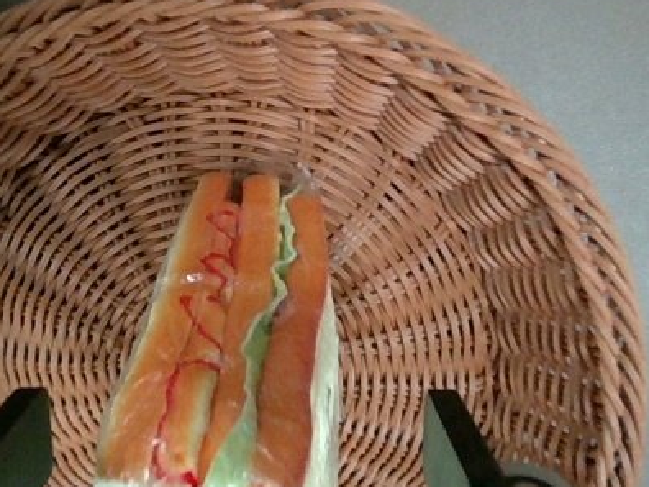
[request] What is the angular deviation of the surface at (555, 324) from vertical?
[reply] 29 deg
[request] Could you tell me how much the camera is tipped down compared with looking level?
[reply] 76 deg
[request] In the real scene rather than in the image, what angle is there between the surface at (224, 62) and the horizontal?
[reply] 57 deg
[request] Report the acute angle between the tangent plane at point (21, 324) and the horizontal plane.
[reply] 6 deg
